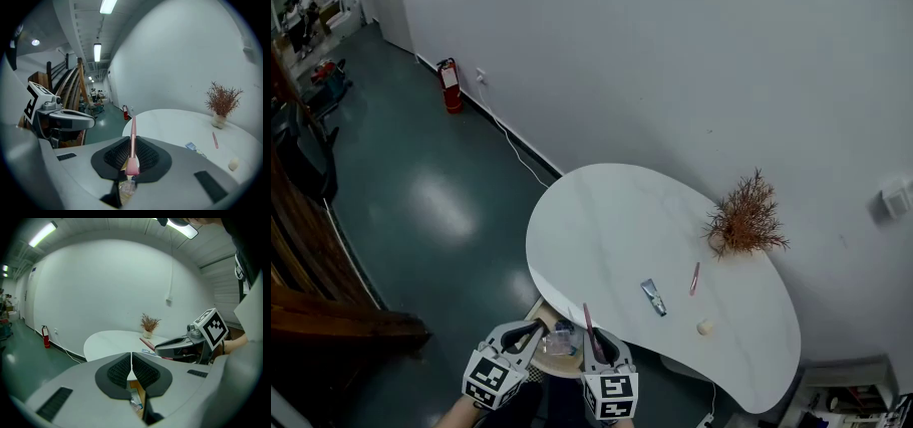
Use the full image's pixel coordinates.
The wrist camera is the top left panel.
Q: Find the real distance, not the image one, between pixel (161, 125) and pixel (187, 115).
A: Somewhere around 26.3 cm.
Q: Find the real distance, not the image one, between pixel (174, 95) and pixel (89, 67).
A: Somewhere around 433.0 cm.
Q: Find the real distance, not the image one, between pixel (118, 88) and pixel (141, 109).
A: Somewhere around 144.8 cm.
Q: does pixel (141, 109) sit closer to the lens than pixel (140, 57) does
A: no
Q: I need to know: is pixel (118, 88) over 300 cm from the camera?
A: no
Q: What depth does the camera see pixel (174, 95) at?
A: It's roughly 60.3 cm from the lens.
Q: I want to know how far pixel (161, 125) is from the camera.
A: I'd say 36.1 cm.
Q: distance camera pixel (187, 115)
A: 40.5 cm from the camera.
